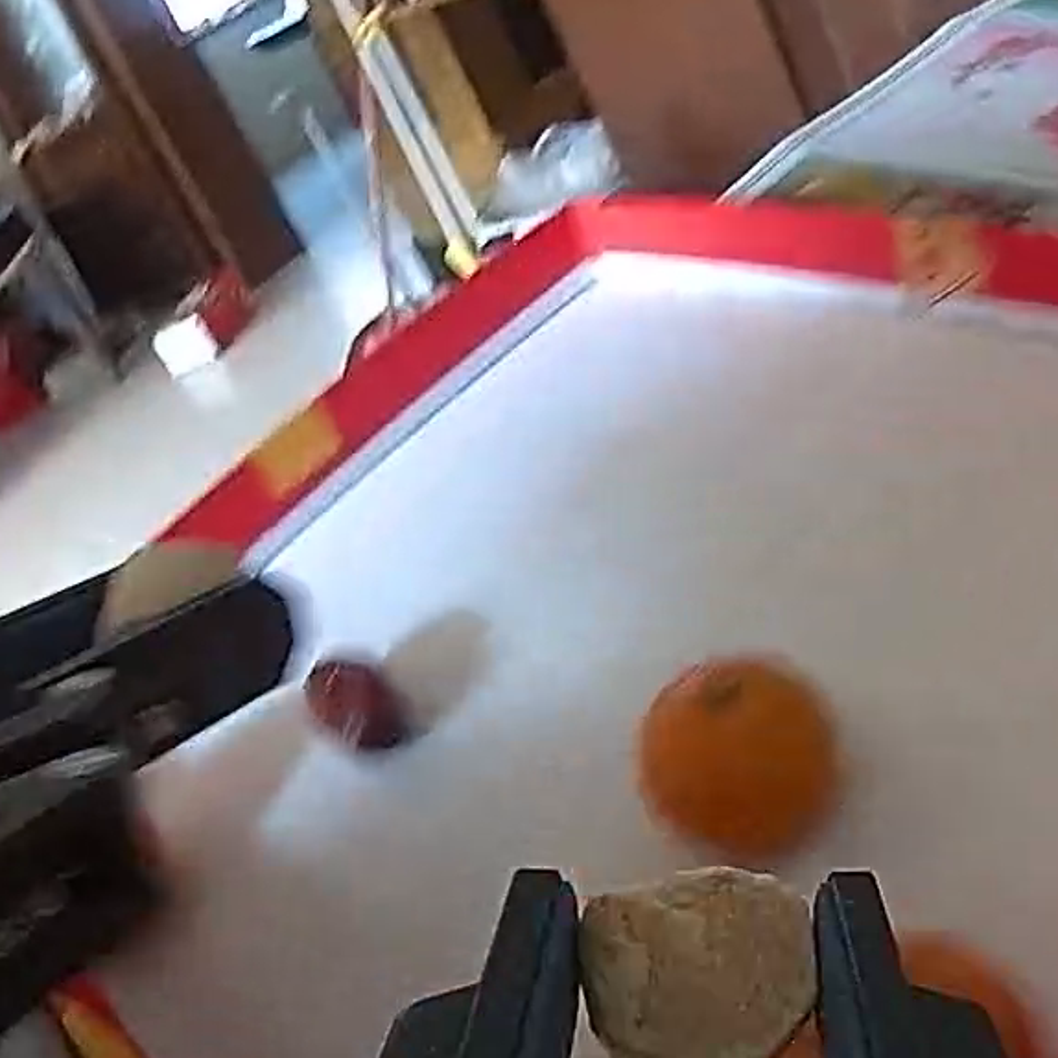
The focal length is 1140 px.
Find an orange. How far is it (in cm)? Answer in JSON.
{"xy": [741, 747], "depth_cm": 17.0}
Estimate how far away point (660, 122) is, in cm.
164.0
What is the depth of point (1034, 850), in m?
0.17
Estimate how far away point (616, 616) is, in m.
0.24
